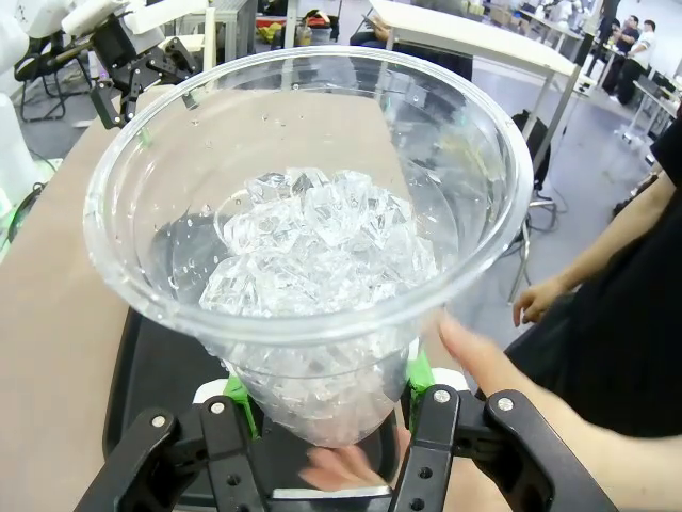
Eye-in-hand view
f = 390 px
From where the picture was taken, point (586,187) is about 236.9 cm away.
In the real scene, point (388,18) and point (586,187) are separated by 189.6 cm, point to point.
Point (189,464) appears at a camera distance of 9.2 cm.
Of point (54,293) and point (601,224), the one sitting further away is point (601,224).
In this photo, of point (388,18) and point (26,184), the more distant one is point (388,18).
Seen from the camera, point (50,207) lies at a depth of 46.2 cm.
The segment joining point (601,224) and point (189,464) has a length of 264.5 cm.
